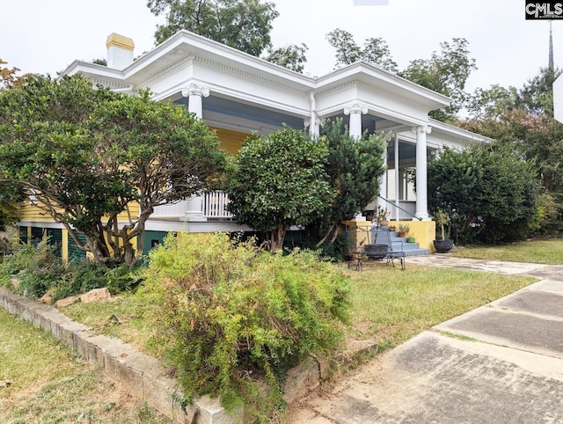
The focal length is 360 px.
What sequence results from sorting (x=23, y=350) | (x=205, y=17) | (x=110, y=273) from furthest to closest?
(x=205, y=17)
(x=110, y=273)
(x=23, y=350)

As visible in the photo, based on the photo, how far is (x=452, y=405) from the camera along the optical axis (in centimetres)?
225

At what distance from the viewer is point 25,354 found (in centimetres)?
338

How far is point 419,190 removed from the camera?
36.7ft

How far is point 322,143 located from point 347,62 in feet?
61.1

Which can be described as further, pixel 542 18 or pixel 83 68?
pixel 83 68

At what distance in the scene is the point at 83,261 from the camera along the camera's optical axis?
19.6ft

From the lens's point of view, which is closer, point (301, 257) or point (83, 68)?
point (301, 257)

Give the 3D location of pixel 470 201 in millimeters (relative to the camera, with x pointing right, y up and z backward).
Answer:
(5978, 321, -11438)

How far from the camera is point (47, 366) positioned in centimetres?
307

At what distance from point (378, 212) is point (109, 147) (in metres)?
7.72

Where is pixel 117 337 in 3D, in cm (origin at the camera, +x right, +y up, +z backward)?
(-144, -110, -317)

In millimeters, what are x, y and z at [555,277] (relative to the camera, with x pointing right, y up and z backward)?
(5097, -1219, -6715)

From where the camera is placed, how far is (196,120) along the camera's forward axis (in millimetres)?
5254

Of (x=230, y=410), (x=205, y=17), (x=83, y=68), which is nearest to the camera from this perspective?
(x=230, y=410)

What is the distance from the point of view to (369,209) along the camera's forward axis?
1277cm

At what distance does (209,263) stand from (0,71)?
41.4 ft

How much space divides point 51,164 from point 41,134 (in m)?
0.37

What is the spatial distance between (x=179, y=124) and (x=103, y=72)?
5.06 m

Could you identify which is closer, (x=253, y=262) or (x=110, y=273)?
(x=253, y=262)

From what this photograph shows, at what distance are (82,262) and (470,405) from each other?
5689 mm

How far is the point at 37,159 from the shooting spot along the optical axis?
4.16 metres

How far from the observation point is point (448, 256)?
33.0ft
